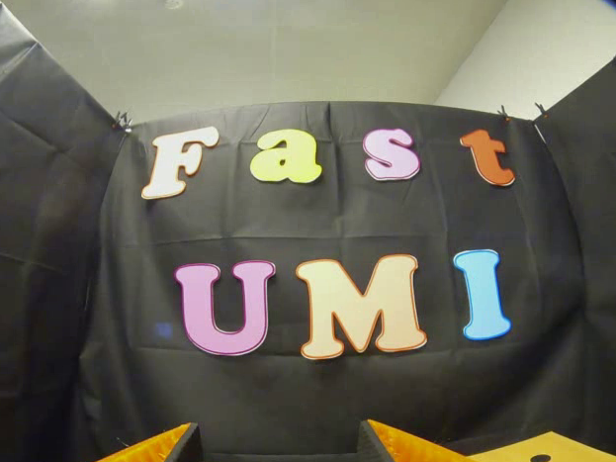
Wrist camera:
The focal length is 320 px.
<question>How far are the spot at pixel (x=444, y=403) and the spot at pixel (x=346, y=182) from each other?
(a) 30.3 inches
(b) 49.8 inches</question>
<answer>a</answer>
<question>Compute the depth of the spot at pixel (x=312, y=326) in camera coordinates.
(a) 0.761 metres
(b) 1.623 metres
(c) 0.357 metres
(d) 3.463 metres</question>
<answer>a</answer>
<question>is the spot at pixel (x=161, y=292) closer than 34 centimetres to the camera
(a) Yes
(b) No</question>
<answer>b</answer>
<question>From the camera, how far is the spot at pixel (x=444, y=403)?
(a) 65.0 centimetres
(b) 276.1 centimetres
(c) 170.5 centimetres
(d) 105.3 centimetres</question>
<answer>a</answer>
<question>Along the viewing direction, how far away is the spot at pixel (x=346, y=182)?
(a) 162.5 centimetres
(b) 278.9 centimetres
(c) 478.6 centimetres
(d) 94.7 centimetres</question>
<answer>d</answer>
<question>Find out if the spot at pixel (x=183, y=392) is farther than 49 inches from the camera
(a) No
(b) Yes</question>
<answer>a</answer>
